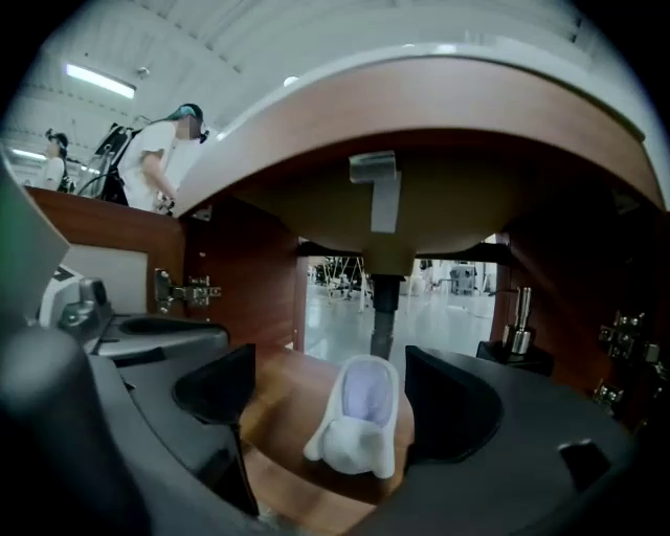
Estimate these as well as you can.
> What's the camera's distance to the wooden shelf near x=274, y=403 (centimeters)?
19.2
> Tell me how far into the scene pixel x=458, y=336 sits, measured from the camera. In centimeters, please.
82.9
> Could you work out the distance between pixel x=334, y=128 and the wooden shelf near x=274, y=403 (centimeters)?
31.7
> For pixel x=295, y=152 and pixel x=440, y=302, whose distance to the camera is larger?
pixel x=440, y=302
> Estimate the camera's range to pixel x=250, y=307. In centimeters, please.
32.3
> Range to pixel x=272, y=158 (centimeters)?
8.4
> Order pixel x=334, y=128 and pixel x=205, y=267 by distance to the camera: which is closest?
pixel x=334, y=128
